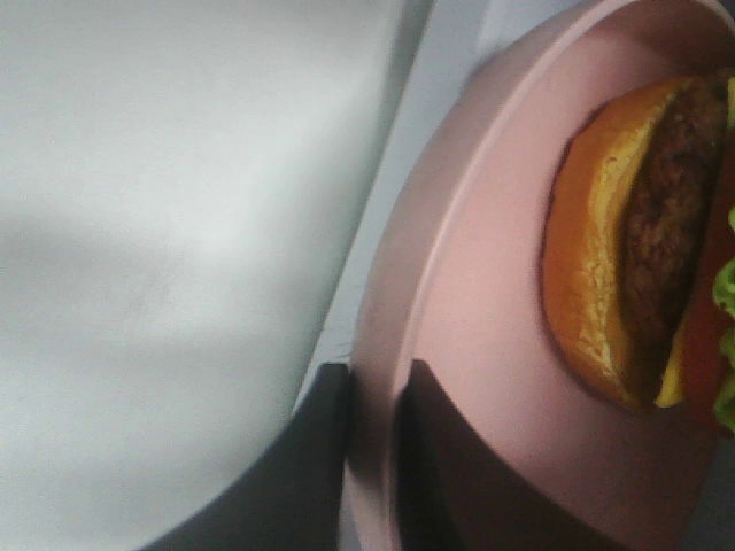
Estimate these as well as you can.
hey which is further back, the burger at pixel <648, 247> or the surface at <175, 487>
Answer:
the surface at <175, 487>
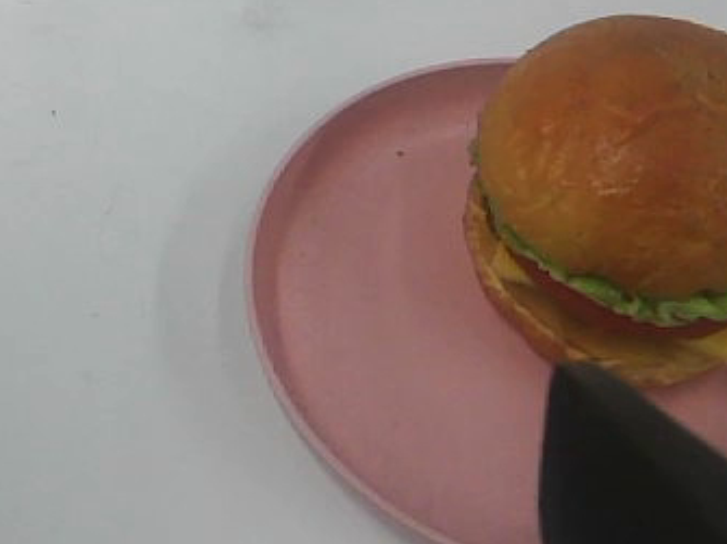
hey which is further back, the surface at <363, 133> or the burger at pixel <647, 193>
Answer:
the surface at <363, 133>
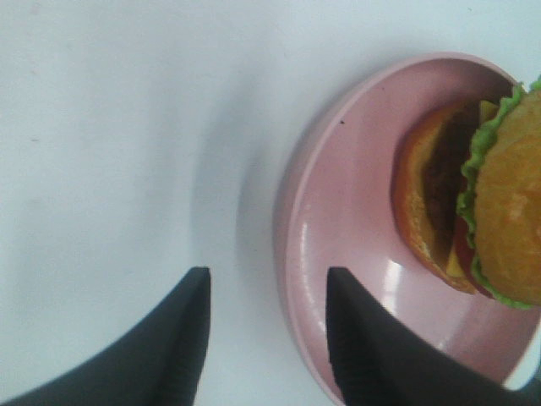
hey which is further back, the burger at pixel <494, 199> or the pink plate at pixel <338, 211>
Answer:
the pink plate
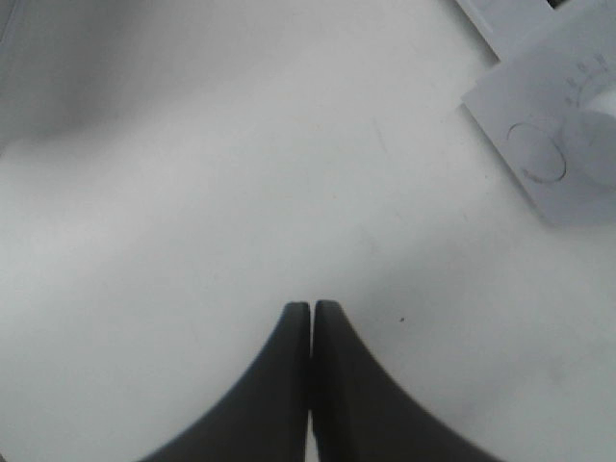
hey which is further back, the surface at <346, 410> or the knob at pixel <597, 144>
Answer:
the knob at pixel <597, 144>
